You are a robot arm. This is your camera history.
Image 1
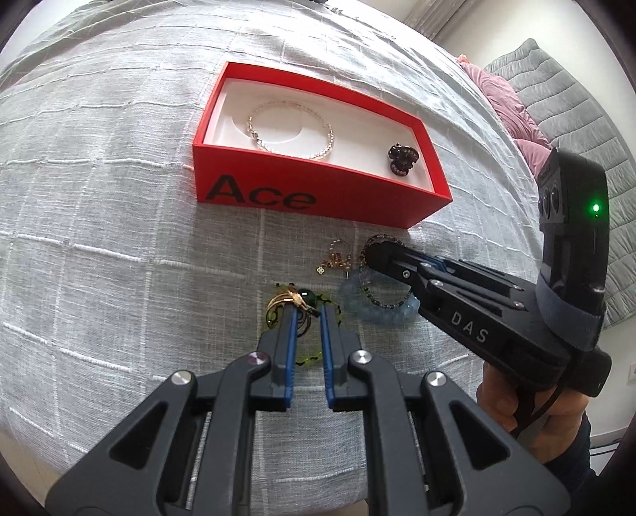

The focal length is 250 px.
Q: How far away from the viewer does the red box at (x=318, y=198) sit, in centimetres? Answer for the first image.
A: about 15.9 centimeters
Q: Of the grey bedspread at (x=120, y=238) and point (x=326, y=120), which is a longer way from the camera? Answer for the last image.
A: point (x=326, y=120)
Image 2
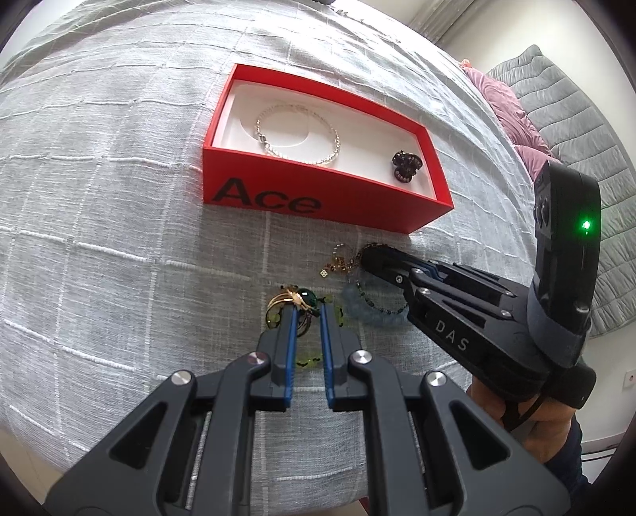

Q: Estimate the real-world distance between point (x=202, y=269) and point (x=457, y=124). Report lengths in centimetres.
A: about 55.4 centimeters
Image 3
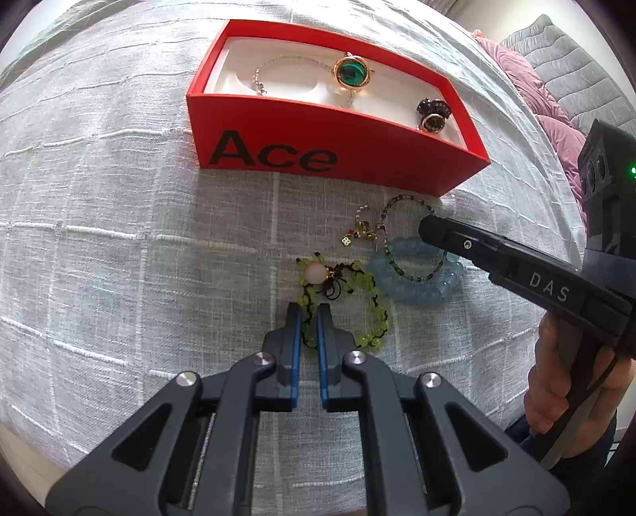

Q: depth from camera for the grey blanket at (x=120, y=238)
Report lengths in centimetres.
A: about 10.6 centimeters
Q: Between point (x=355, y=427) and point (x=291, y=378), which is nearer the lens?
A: point (x=291, y=378)
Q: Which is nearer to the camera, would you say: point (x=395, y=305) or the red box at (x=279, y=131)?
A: the red box at (x=279, y=131)
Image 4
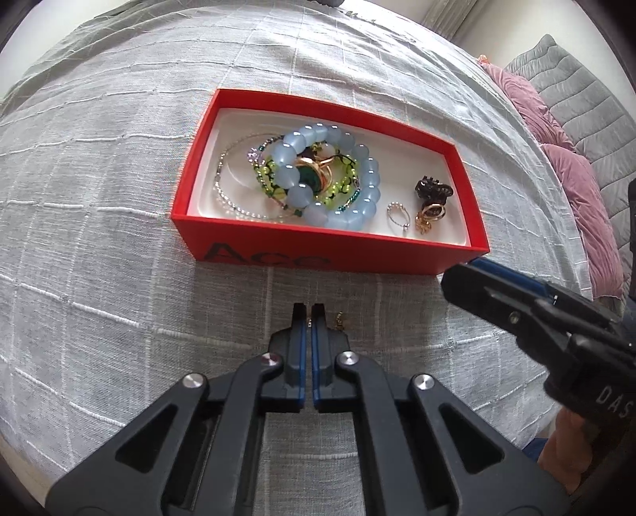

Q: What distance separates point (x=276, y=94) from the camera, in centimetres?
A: about 12.7 centimeters
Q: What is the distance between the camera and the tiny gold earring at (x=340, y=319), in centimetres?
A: about 14.8 centimeters
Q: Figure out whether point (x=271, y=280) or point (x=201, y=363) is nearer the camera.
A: point (x=201, y=363)
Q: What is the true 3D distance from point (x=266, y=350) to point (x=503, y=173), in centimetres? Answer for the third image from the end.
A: about 65.5 centimeters
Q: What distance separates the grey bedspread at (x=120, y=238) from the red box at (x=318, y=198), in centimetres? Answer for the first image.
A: about 13.5 centimeters
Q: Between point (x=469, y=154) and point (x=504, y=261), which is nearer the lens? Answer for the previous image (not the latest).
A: point (x=504, y=261)
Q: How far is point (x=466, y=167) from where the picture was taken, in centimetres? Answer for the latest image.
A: about 25.3 centimeters
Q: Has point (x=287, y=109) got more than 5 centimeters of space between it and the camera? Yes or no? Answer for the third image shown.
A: yes
